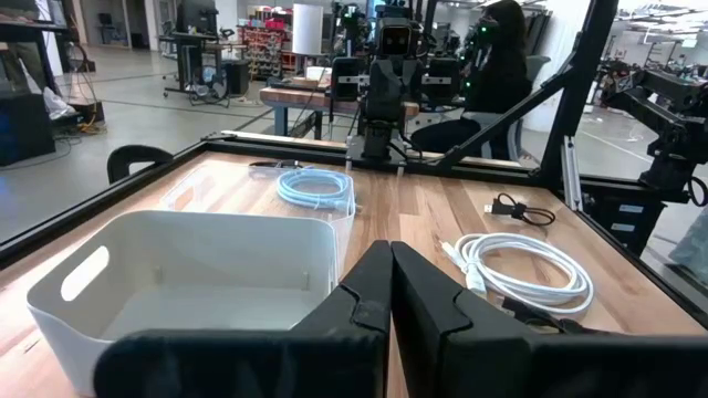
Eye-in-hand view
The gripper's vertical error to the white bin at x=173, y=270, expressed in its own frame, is 13 cm down.
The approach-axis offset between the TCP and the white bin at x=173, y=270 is 21 cm.
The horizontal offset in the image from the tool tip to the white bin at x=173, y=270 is 19 cm to the left.
